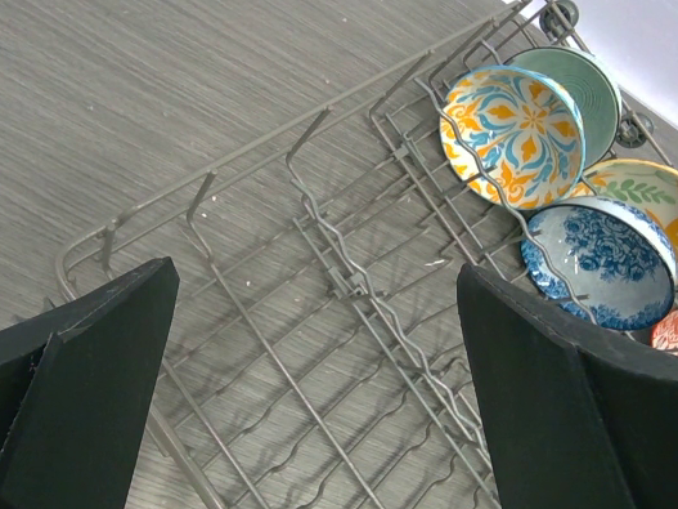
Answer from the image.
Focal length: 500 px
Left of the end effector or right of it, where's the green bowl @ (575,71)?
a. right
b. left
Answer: a
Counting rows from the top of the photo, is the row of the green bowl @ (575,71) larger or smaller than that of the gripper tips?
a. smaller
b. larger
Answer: a
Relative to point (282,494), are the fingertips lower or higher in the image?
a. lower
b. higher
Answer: b
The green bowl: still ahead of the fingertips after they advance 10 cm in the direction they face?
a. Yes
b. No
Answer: a
